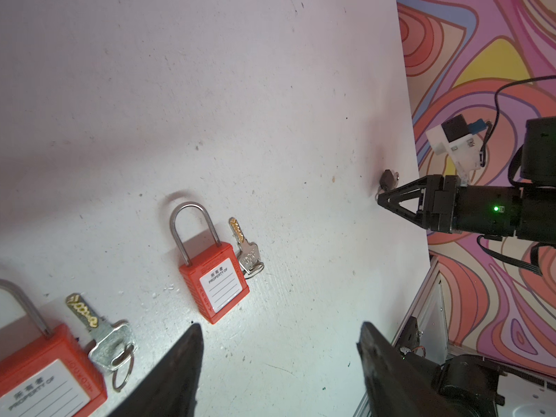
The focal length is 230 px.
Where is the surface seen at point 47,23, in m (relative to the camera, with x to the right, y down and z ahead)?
(-0.130, -0.098, 0.131)

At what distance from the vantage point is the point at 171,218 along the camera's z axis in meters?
0.175

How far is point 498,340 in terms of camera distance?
595mm

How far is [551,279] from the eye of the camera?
47.6cm

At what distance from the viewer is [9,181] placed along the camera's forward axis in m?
0.124

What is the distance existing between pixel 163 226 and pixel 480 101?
23.69 inches

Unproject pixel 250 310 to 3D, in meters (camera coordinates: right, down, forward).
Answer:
(-0.026, 0.091, 0.225)

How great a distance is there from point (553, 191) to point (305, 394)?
34.3 cm

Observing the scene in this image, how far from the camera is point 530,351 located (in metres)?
0.554

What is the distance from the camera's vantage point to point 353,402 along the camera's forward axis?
0.350 meters

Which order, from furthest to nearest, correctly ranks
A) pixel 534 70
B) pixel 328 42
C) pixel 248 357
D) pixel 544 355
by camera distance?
pixel 544 355, pixel 534 70, pixel 328 42, pixel 248 357

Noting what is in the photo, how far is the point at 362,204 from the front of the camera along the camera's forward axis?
36.2 centimetres

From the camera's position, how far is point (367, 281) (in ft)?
1.230

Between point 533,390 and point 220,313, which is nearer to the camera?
point 220,313

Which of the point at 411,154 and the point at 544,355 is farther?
the point at 544,355

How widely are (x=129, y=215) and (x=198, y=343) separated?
0.352 feet

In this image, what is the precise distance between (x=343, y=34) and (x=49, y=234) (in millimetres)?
381

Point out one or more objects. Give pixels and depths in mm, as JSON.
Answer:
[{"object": "loose key", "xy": [100, 332], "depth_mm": 148}]
